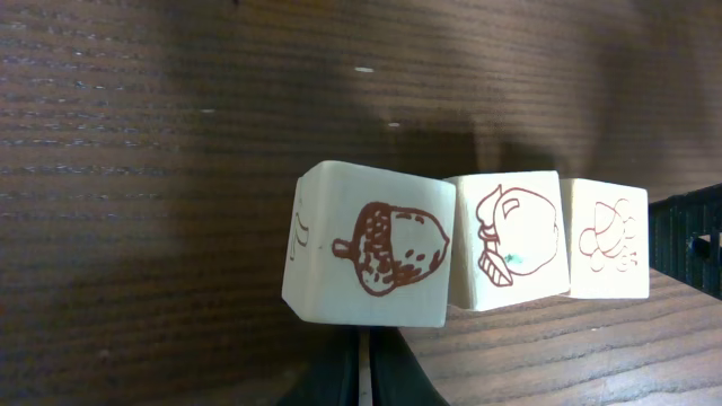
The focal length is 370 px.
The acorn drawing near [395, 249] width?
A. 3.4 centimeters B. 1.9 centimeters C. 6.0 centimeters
B. 1.9 centimeters
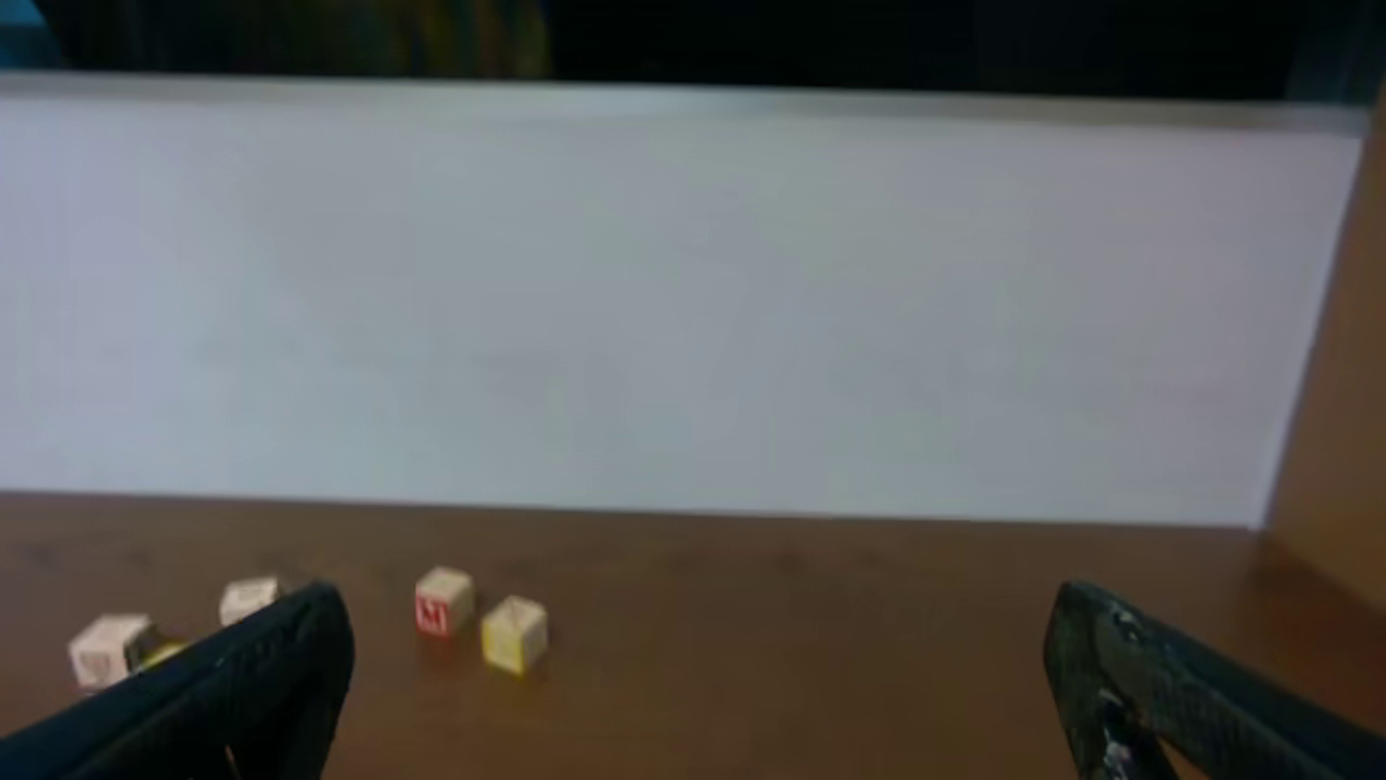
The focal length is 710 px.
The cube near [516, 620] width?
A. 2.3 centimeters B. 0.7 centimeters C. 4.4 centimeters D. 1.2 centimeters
C. 4.4 centimeters
